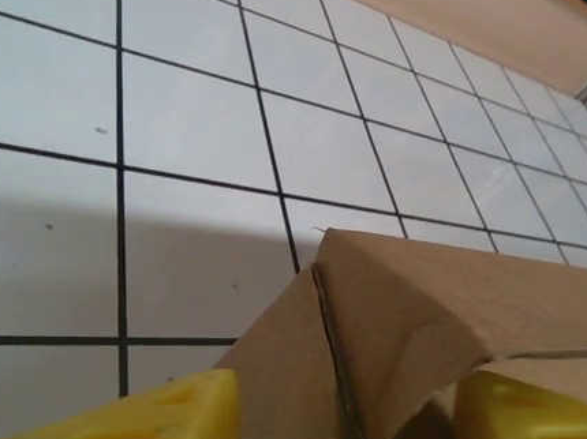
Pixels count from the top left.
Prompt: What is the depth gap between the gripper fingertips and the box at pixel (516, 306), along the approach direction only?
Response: 1.3 cm.

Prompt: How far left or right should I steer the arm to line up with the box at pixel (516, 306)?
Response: Right 3.2 cm.

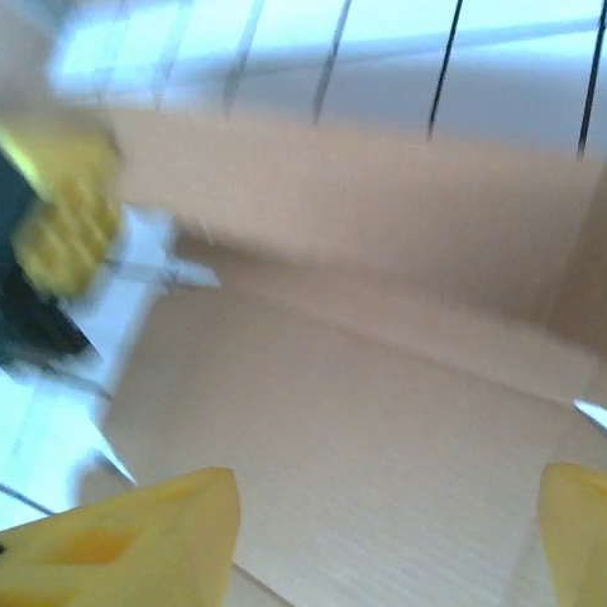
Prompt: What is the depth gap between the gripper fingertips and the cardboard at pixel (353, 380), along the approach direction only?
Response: 19.0 cm.

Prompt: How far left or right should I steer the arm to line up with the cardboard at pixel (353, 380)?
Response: Left 1.8 cm.

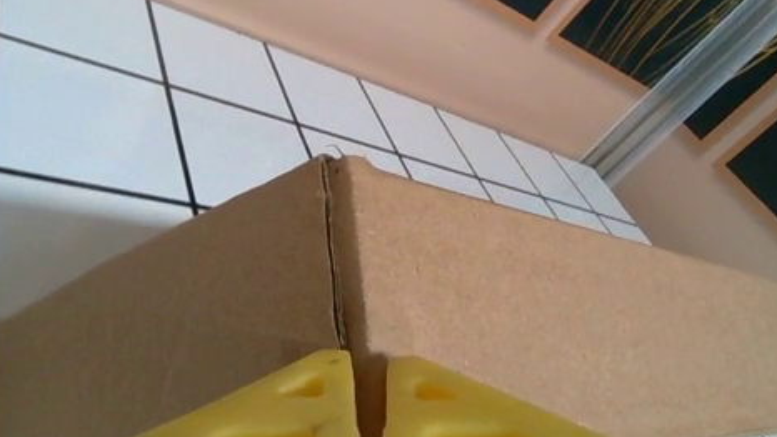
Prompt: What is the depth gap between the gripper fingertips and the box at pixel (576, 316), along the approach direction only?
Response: 4.0 cm.

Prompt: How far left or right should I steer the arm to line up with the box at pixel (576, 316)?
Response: Right 4.5 cm.

